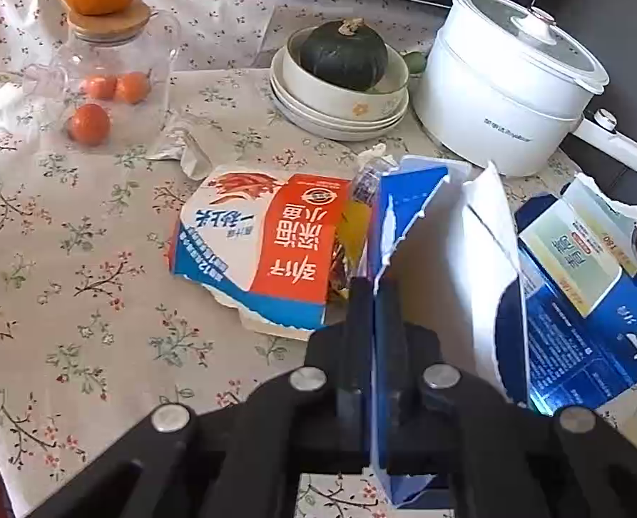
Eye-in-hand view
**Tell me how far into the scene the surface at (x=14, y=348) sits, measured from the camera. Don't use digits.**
two hundred sixty millimetres

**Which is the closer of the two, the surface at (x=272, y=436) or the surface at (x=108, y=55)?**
the surface at (x=272, y=436)

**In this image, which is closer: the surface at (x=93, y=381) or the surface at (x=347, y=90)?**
the surface at (x=93, y=381)

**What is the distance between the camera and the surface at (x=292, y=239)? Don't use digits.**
three hundred twelve millimetres

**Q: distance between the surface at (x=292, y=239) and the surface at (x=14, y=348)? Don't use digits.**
two hundred twenty-eight millimetres

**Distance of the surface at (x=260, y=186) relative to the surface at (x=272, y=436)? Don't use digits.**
two hundred ninety-four millimetres

